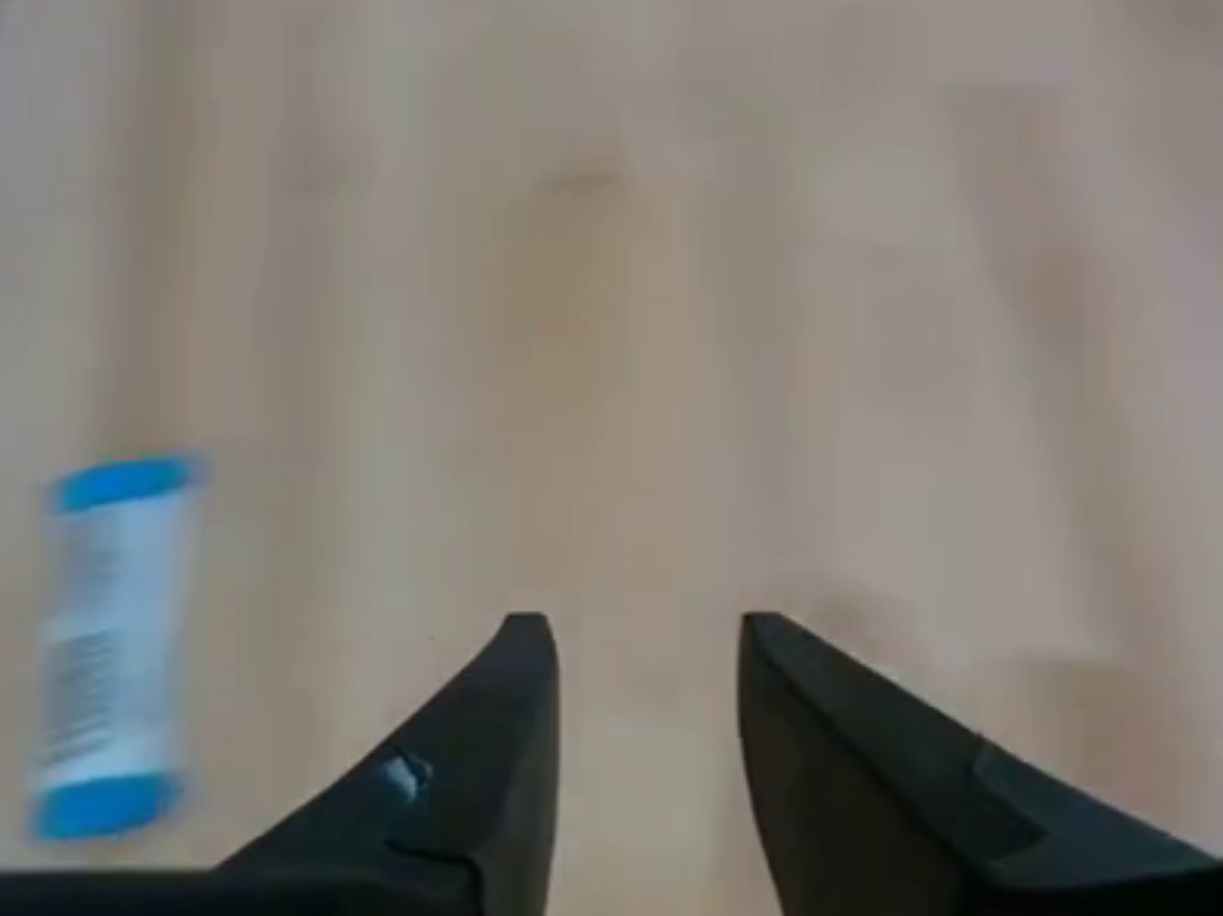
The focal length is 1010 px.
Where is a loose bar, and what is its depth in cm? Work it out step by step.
Pixel: (109, 643)
Endpoints: (105, 833), (123, 462)
Size in the image = sqrt((123 - 105)^2 + (833 - 462)^2) = 371 px
Real size ≈ 9.6 cm
Depth = focal length * real size / size in the image = 1010 * 9.6 / 371 = 26.1 cm
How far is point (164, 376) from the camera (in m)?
0.28
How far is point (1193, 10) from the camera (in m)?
0.26
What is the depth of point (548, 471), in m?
0.25
